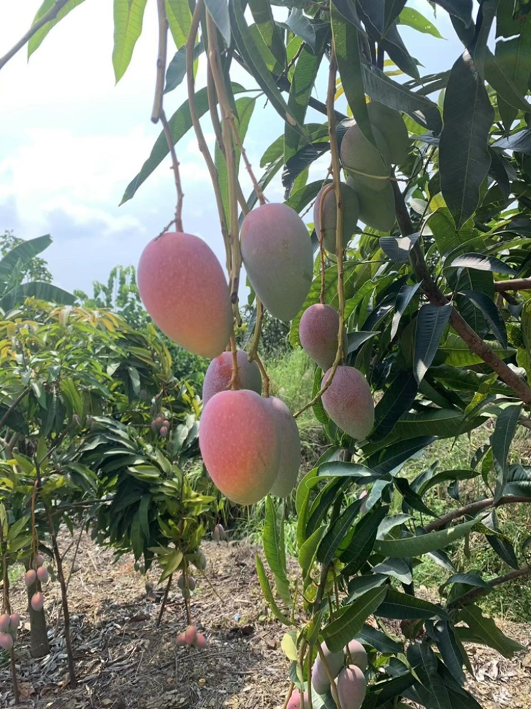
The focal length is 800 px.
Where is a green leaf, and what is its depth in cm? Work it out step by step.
Location: (464, 139)
Edge pixels: (458, 228), (467, 52)
Size in the image = √((467 − 458)² + (228 − 52)²) = 176 px
Real size ≈ 18.0 cm
Distance = focal length × real size / size in the image = 800 × 18.0 / 176 = 81.8 cm
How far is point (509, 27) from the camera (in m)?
0.858
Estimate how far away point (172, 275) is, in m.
0.704
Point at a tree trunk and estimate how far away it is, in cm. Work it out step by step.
Location: (38, 626)
Edge pixels: (33, 583), (40, 656)
Size in the image = √((40 − 33)² + (656 − 583)²) = 73 px
Real size ≈ 28.4 cm
Distance = focal length × real size / size in the image = 800 × 28.4 / 73 = 311.2 cm
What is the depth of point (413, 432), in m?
1.201
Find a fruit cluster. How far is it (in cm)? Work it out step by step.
Location: (282, 288)
Edge pixels: (211, 476), (372, 101)
Size in the image = √((372 − 211)² + (476 − 101)²) = 408 px
Real size ≈ 36.9 cm
Distance = focal length × real size / size in the image = 800 × 36.9 / 408 = 72.4 cm
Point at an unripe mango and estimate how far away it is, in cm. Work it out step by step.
Location: (186, 292)
Edge pixels: (159, 236), (216, 356)
Size in the image = √((216 − 159)² + (356 − 236)²) = 133 px
Real size ≈ 11.6 cm
Distance = focal length × real size / size in the image = 800 × 11.6 / 133 = 69.8 cm
